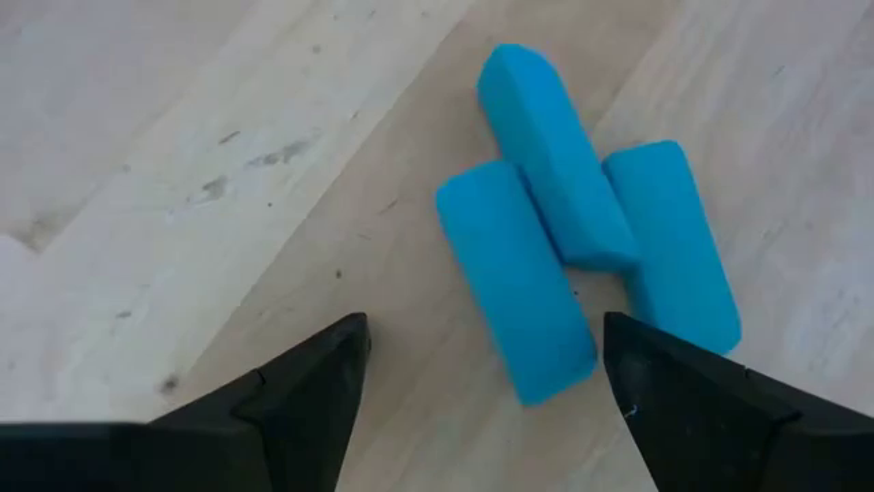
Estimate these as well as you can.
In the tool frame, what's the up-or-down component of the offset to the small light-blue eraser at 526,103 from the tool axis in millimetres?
up by 52

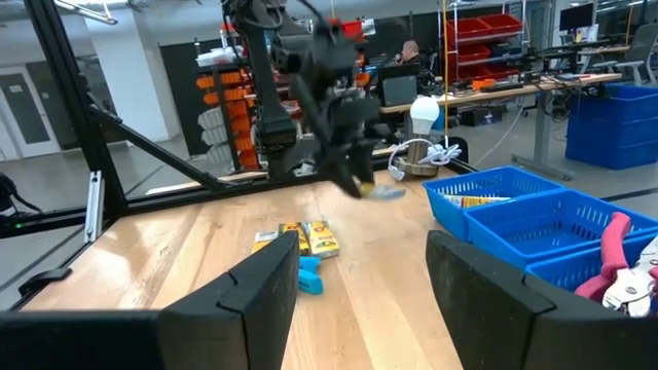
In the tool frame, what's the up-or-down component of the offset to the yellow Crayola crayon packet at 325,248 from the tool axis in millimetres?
down by 186

